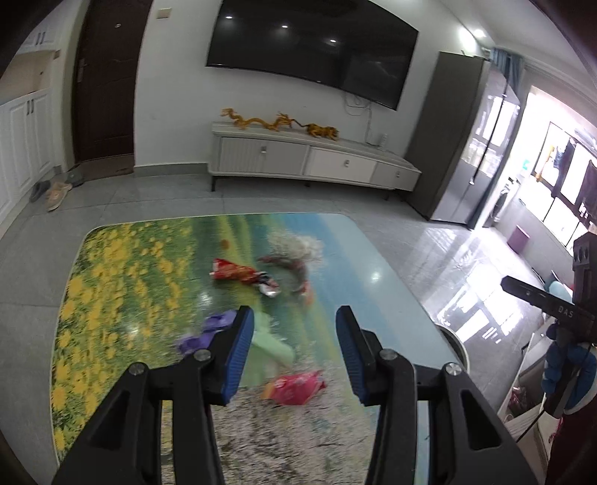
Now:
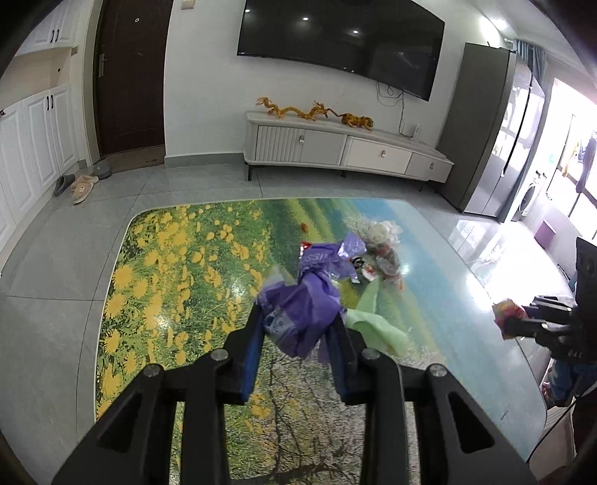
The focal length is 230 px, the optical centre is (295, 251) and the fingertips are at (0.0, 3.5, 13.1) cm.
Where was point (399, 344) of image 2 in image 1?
[285, 358]
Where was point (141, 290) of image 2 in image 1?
[87, 297]
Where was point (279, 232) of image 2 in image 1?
[203, 248]
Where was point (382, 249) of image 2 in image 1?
[295, 265]
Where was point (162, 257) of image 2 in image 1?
[105, 270]
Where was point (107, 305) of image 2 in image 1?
[63, 309]
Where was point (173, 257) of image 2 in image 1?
[113, 271]
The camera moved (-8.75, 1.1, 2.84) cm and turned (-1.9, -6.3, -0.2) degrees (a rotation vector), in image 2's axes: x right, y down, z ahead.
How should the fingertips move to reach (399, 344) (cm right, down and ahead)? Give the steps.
In image 1: (285, 358)
Lens distortion: too large to triangulate
Depth ≈ 19.5 cm
Right of the camera ≈ 10.1 cm
Down from the camera ≈ 9.1 cm
Offset = (right, down, depth) − fingertips = (10.1, 9.1, 19.5) − (0.0, 3.5, 13.1) = (10.1, 5.6, 6.4) cm
Would the fingertips close on that exact spot? no
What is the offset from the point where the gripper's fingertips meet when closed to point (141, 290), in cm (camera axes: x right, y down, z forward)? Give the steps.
In image 1: (87, 297)
Lens distortion: too large to triangulate
Depth ≈ 22.5 cm
Right of the camera ≈ -18.2 cm
Down from the camera ≈ 4.6 cm
Offset = (right, down, depth) − fingertips = (-18.2, 4.6, 22.5) − (0.0, 3.5, 13.1) = (-18.2, 1.1, 9.4) cm
Would the fingertips close on that exact spot? no
